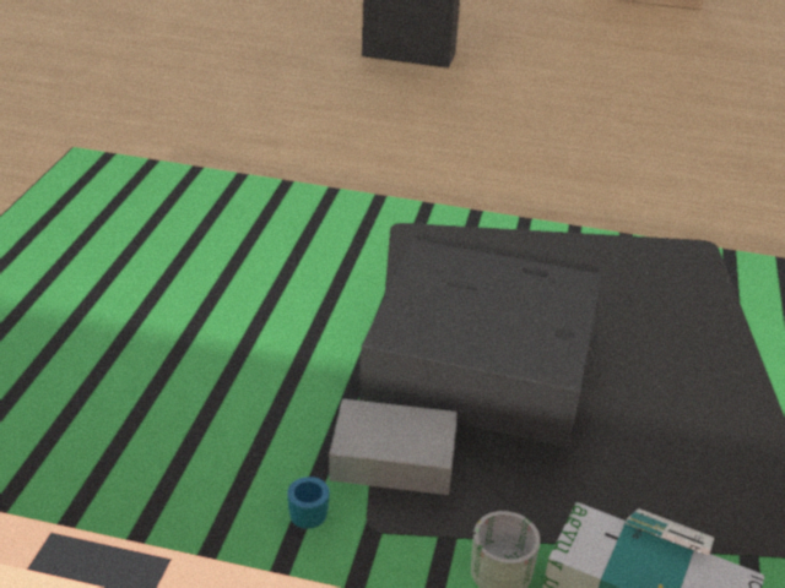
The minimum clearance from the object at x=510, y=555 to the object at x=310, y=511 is 113 mm.
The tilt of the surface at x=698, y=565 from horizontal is 0°.
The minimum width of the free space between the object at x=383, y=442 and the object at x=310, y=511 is 21 mm.
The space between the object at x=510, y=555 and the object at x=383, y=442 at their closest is 56 mm.
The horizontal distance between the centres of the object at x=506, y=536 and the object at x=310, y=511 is 151 mm.
